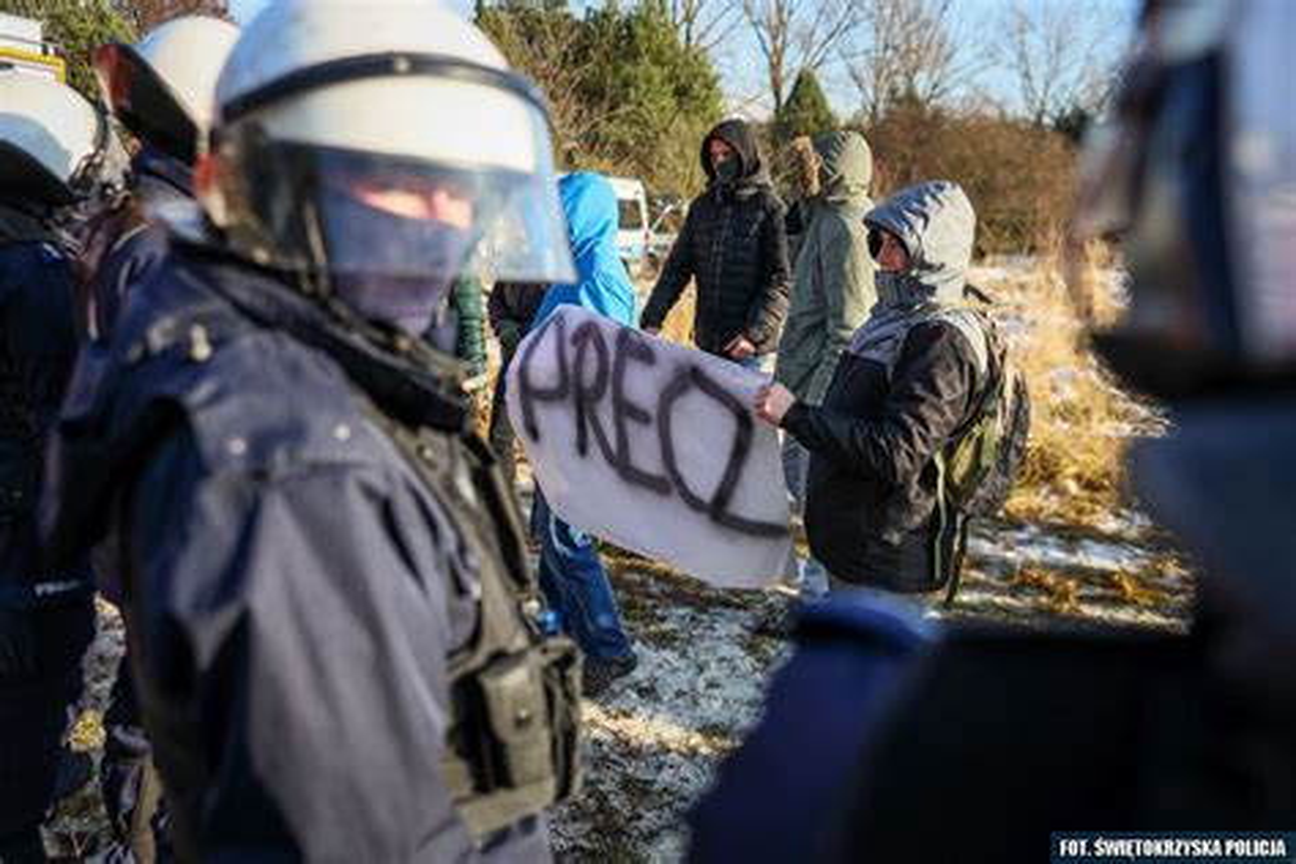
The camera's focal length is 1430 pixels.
Along its longest axis, how long is the person in green jacket at pixel (824, 296) in m? Format: JSON
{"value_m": 1.56}
Along its longest axis, how long is the protester holding banner at pixel (556, 534) in m? Format: JSON
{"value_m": 1.45}
In this picture, how far from the camera is the protester holding banner at pixel (556, 534) in m? Format: JSON
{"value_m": 3.96}
How far into the scene is the person in green jacket at pixel (824, 296), counting from the camera in m? Format: JSON
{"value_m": 4.44}
For my lab report, what is the width of the protester holding banner at pixel (556, 534) in m? Format: JSON
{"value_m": 0.54}
To pick up the riot helmet at pixel (168, 83), how wide is it across in m? Format: JSON
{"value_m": 0.26}
Checking: how far is the person in green jacket at pixel (824, 296) from the riot helmet at pixel (168, 83) in m? Format: JSON
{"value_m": 2.27}
